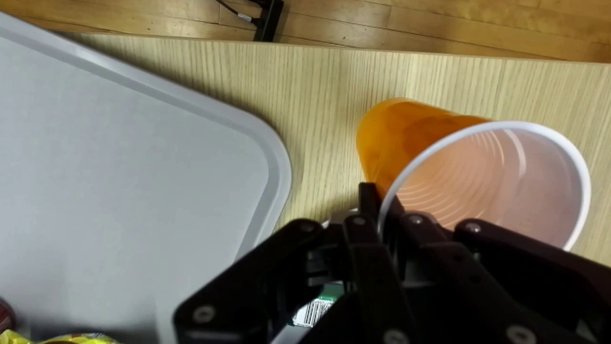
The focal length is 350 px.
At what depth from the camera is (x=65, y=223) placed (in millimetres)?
307

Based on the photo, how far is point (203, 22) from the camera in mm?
923

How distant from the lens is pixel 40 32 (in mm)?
244

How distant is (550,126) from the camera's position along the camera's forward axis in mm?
303

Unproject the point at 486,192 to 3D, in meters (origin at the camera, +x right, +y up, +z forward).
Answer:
(0.105, -0.012, 0.201)

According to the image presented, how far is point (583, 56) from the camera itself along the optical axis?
996 mm

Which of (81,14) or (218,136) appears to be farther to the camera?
(81,14)

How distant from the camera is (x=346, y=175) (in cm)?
30.9

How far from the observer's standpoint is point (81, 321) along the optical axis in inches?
13.47

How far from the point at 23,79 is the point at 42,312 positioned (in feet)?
0.716

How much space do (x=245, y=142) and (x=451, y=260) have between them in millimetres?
221

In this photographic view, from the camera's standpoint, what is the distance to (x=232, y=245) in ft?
1.059

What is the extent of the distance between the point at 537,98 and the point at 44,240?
44.4 centimetres

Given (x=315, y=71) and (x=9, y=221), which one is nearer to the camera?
(x=315, y=71)

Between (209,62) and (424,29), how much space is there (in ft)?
2.789

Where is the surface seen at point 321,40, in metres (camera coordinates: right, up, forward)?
(0.043, 0.359, 0.954)

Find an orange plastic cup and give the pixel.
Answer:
[406,129]

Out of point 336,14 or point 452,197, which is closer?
point 452,197
